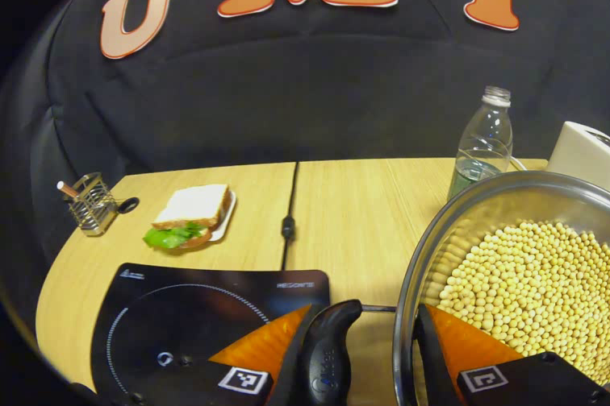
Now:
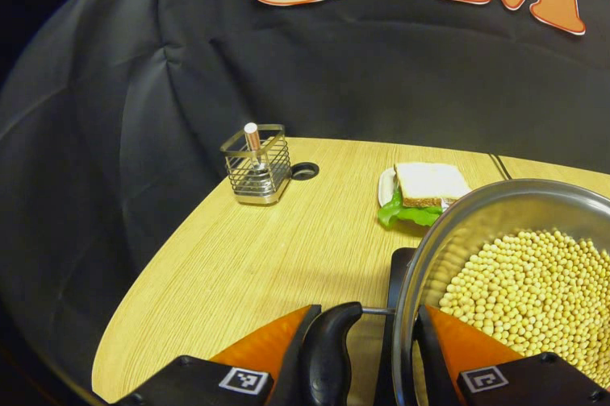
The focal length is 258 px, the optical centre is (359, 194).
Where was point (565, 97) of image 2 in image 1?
[392, 81]
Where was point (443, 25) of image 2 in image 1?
[230, 41]
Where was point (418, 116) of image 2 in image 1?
[229, 137]
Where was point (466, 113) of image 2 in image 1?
[273, 125]
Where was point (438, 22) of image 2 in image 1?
[230, 41]
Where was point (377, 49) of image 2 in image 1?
[181, 81]
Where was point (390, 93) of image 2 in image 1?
[199, 119]
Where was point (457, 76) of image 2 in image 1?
[252, 89]
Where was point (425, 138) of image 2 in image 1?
[245, 158]
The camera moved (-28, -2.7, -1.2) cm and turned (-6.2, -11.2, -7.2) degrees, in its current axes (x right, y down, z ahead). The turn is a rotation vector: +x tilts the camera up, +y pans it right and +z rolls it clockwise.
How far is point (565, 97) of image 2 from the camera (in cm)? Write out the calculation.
In image 1: (392, 81)
Lens distortion: too large to triangulate
Depth by eye ≈ 39.8 cm
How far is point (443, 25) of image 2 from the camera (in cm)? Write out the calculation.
In image 1: (230, 41)
Lens distortion: too large to triangulate
Depth by eye ≈ 36.5 cm
